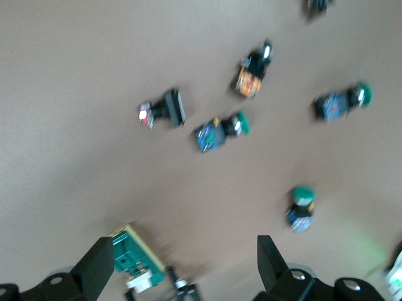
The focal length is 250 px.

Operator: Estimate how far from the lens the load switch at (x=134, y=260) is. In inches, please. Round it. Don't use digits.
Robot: Fifteen inches
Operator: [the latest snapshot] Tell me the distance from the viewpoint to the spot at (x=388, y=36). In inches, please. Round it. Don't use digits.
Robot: Fifteen inches
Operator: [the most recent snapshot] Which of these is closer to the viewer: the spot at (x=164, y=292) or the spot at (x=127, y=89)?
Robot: The spot at (x=127, y=89)
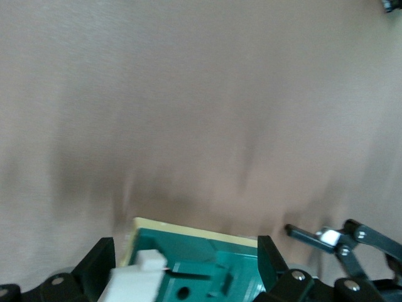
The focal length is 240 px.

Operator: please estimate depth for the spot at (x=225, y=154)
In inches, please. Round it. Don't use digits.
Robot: Seven inches
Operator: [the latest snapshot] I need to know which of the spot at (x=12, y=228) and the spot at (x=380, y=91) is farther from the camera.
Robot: The spot at (x=380, y=91)
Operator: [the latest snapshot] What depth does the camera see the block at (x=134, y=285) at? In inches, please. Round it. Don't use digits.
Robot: Five inches
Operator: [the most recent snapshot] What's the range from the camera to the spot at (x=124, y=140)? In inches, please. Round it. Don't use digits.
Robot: Six inches
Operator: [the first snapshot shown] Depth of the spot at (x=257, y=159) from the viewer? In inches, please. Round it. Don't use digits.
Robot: Sixteen inches
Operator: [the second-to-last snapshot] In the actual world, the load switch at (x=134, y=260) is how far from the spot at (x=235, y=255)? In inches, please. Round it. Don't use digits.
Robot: Eight inches
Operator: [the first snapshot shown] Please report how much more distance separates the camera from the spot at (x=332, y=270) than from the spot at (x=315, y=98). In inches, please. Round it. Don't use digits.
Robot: Six inches
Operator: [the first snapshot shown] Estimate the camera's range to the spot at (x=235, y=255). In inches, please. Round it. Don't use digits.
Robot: Nineteen inches
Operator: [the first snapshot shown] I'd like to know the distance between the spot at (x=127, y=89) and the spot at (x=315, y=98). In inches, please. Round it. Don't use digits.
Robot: Eleven inches
